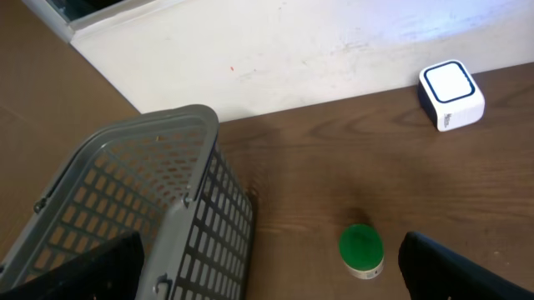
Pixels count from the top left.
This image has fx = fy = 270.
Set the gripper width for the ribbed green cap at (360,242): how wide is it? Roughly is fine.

roughly 6 centimetres

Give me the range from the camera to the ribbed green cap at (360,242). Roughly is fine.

Maybe 41 centimetres.

